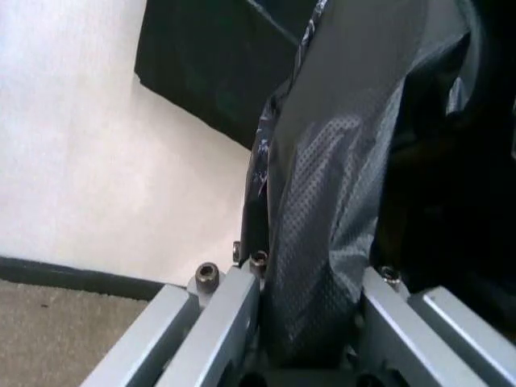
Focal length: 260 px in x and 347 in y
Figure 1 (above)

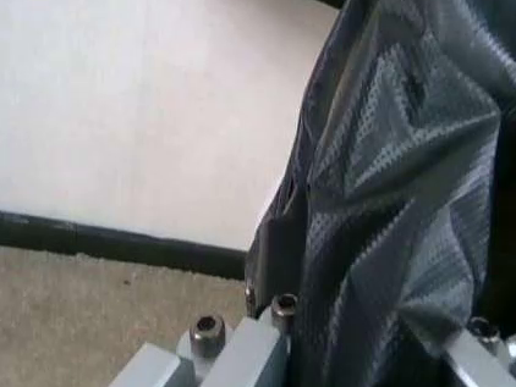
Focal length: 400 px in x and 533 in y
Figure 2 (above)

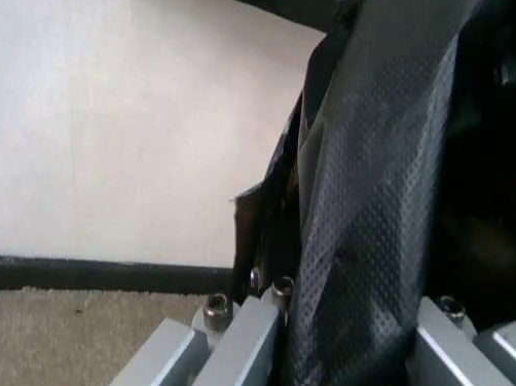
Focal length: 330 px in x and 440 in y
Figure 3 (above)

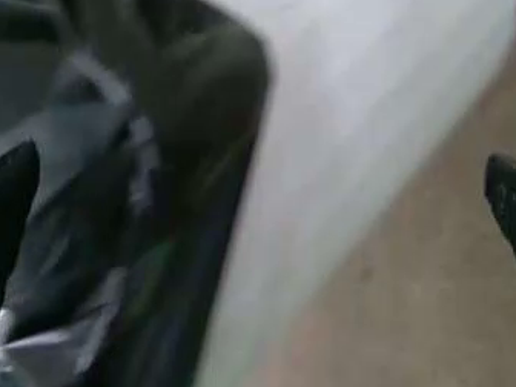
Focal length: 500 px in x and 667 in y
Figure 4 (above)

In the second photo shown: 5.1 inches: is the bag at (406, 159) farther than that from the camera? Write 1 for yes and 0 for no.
0
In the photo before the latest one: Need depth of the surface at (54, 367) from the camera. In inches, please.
About 19 inches
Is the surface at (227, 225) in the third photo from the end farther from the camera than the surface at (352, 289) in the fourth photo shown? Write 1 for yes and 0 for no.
0
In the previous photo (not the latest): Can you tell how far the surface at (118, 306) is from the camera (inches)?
About 22 inches
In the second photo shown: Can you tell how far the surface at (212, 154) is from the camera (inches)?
About 22 inches
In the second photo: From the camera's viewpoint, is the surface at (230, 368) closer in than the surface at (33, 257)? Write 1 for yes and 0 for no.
1
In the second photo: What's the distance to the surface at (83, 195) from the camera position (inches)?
About 23 inches
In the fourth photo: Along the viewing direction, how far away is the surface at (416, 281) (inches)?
About 26 inches
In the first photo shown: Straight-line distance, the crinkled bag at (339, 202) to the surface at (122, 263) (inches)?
About 21 inches
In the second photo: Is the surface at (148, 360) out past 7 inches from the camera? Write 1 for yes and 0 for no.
0
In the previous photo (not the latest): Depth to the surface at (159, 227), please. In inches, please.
About 20 inches
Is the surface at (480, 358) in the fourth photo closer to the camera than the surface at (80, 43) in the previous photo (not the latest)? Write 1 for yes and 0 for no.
0
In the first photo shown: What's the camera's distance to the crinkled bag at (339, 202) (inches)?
About 3 inches
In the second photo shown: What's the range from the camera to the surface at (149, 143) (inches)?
About 21 inches
